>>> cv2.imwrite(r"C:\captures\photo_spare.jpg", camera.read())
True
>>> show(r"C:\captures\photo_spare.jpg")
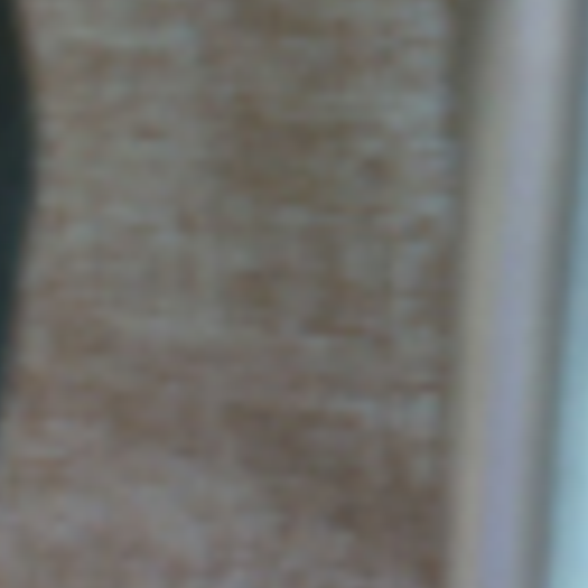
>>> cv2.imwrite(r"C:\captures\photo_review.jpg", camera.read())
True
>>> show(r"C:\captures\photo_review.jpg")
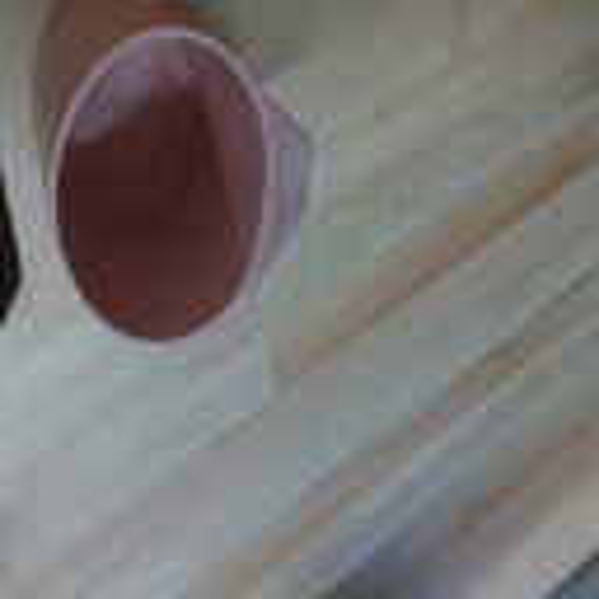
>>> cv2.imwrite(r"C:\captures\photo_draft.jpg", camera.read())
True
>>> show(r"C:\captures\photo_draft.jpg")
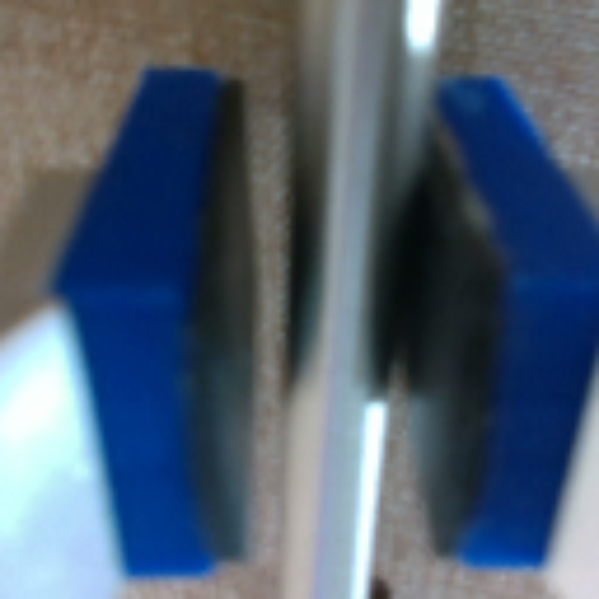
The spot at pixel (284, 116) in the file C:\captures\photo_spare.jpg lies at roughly eleven centimetres from the camera.
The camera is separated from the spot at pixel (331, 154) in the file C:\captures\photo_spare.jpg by eleven centimetres.
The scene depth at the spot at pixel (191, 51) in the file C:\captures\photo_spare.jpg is eleven centimetres.
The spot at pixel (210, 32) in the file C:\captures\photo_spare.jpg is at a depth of eleven centimetres.
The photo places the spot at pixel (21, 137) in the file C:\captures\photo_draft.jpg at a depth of twelve centimetres.
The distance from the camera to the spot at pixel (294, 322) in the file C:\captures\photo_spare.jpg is twelve centimetres.
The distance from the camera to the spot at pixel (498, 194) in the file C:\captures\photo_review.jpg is thirty-nine centimetres.
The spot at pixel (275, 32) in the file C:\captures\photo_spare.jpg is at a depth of eleven centimetres.
